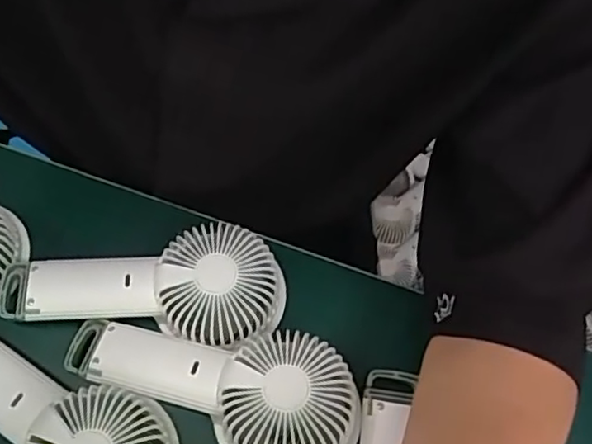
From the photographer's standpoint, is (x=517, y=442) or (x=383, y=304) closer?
(x=517, y=442)

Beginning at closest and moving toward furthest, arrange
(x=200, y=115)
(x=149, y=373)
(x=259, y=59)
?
(x=259, y=59), (x=200, y=115), (x=149, y=373)

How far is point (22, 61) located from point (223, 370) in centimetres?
20.6

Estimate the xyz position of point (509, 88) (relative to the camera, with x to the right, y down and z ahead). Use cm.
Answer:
(9.8, -6.1, 28.7)

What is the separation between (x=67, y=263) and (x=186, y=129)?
0.423 feet

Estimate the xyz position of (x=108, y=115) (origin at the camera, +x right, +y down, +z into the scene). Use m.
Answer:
(-0.108, -0.062, 0.349)

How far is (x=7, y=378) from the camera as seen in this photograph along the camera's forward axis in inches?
14.31

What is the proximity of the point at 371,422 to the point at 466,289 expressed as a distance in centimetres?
10.5

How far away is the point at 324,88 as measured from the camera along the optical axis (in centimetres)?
30.8

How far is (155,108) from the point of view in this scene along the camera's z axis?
33.7cm

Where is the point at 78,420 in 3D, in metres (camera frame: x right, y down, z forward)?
(-0.125, 0.115, 0.348)

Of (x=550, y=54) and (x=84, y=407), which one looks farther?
(x=84, y=407)

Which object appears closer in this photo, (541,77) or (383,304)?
(541,77)

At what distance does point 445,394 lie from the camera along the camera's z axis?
29.5cm

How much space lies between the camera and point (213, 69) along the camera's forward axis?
305 mm

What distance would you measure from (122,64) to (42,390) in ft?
0.652

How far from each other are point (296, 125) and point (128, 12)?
105mm

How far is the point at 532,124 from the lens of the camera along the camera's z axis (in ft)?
0.957

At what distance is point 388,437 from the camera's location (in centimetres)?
36.5

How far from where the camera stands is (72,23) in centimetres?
28.6

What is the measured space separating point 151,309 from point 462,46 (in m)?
0.242

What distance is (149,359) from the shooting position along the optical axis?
37.7cm

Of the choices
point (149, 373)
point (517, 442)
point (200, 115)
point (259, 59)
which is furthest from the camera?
point (149, 373)
